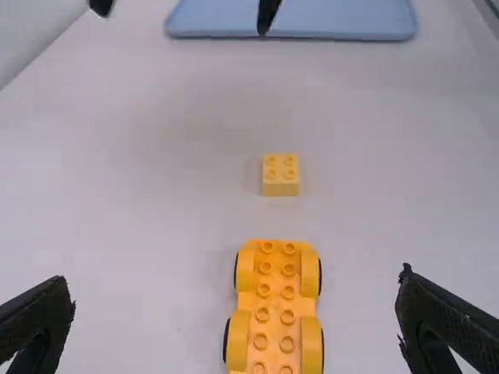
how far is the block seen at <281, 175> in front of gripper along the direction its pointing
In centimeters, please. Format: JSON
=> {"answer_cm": 19.5}
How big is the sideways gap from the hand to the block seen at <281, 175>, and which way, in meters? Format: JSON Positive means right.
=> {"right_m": 0.043}
